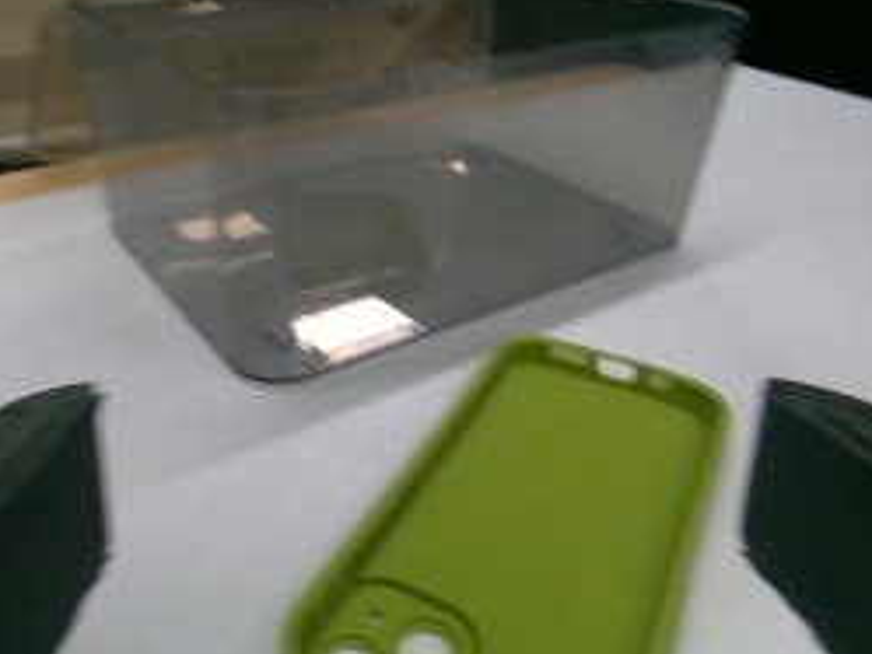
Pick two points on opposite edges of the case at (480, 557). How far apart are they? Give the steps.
Real span ≈ 7.6 cm
Endpoints: (370, 524), (678, 618)
Span in pixels = √((678 - 370)² + (618 - 524)²) = 322 px
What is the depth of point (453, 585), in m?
0.191
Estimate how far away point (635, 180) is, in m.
0.302
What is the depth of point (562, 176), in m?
0.275
